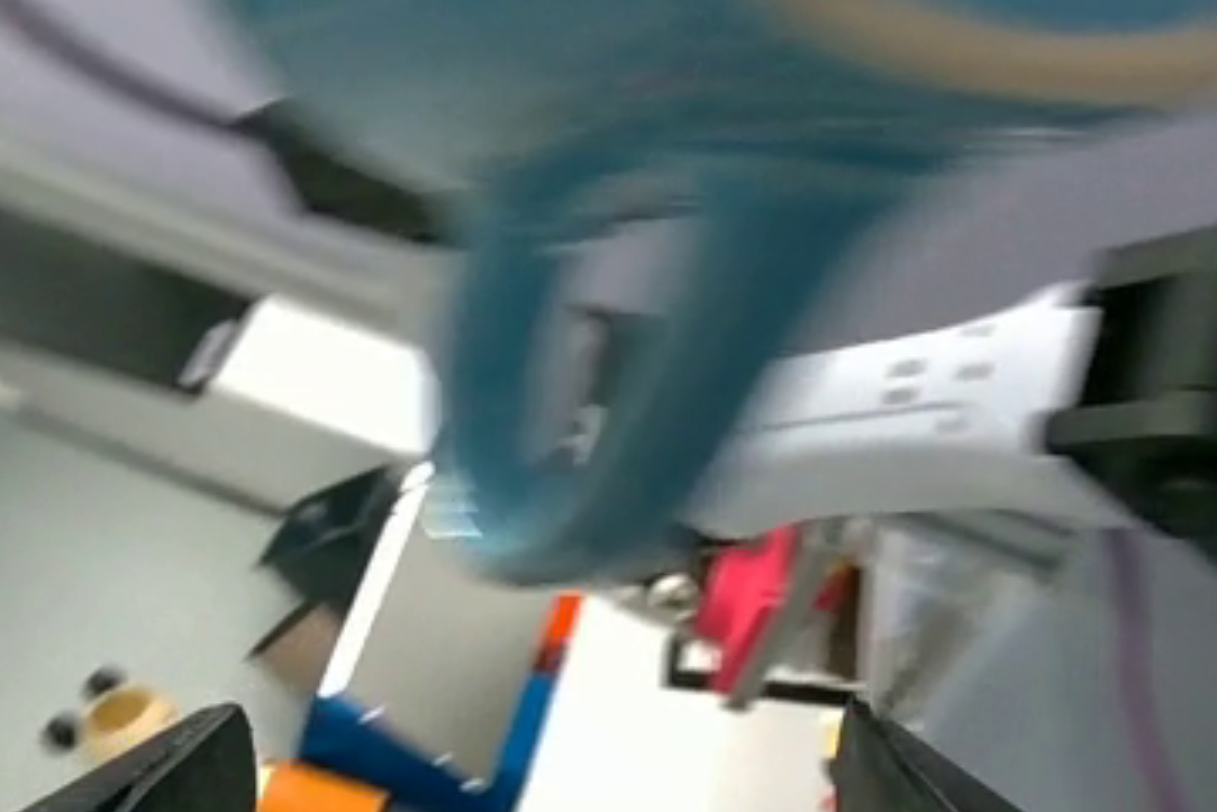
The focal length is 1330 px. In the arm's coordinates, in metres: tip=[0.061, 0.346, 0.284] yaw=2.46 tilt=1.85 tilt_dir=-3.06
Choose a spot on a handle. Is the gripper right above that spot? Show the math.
Handle: pixel (547, 523)
Going straight down, the gripper lands: right of the image
Error right in the image ≈ 0.022 m, ignoring height (the point only appears left of the landing spot because of the viewpoint)
Error up in the image ≈ -0.023 m
Image right, in the arm's axes = (cos(yaw), sin(yaw)) = (cos(2.46), sin(2.46)) = (-0.777, 0.630)
Image up, in the arm's axes = (-sin(yaw), cos(yaw)) = (-0.630, -0.777)
Move = error right · image right + error up · image up = 0.022 · (-0.777, 0.630) + (-0.023) · (-0.630, -0.777) = (-0.003, 0.032) m
Goal = tip + move = (0.061, 0.346) + (-0.003, 0.032) = (0.058, 0.378) m
Length of the move = √((-0.003)² + 0.032²) = 0.032 m
Lined up (within 0.02 m)? 0.032 ≥ 0.02, so no
